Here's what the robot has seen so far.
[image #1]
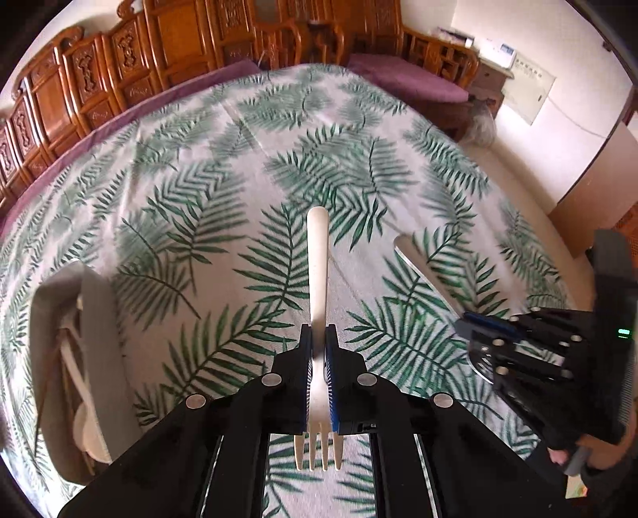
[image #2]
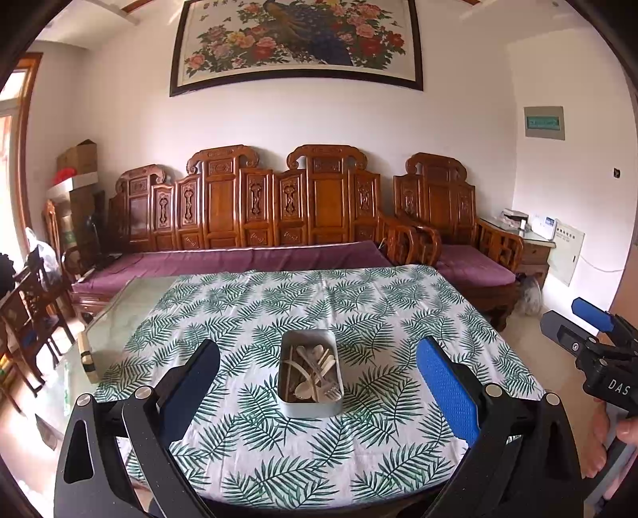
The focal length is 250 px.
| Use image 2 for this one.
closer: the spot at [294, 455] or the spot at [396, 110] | the spot at [294, 455] |
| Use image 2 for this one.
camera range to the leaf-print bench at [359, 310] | 28.6in |
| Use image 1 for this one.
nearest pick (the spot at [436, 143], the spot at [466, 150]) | the spot at [436, 143] |
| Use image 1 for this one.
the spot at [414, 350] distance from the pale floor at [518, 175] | 67.4in |
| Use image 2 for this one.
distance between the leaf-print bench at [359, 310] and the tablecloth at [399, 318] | 4.9in |
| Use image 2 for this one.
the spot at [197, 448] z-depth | 12.4in |
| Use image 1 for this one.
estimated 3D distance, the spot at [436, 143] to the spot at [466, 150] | 49.0in |
